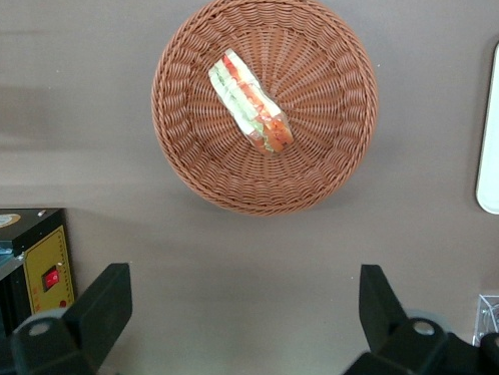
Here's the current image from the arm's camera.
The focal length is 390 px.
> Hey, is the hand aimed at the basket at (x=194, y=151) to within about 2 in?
no
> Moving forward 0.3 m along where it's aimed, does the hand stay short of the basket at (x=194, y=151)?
yes
